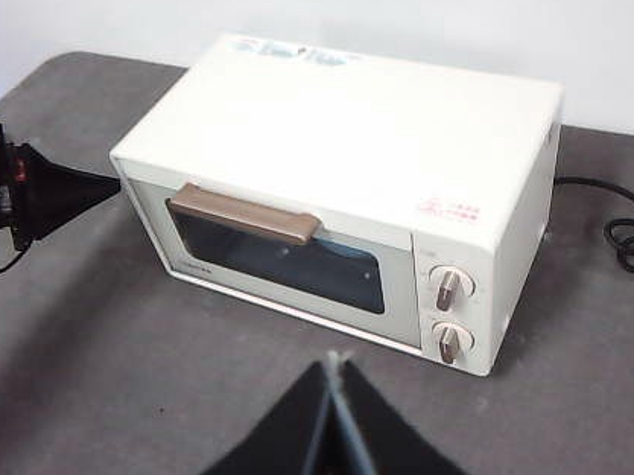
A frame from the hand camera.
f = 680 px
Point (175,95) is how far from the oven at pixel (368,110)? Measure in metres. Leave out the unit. 0.198
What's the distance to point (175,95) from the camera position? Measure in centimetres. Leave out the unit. 68.3
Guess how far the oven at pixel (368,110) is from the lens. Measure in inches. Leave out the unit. 24.4
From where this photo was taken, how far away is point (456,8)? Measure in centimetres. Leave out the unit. 81.5
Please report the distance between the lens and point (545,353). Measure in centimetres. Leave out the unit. 65.5
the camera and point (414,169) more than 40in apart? No.
